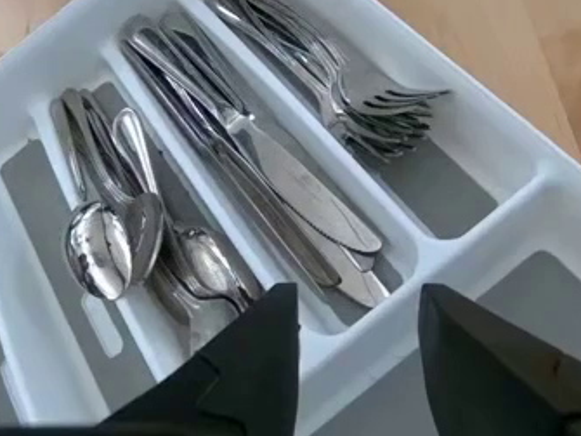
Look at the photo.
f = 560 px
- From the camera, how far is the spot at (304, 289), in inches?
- ~10.4 in
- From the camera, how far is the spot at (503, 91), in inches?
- ~11.3 in
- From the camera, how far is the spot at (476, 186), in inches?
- ~10.5 in
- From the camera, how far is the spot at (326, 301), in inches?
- ~10.5 in
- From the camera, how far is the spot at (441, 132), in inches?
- ~10.7 in
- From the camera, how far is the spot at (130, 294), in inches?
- ~10.6 in
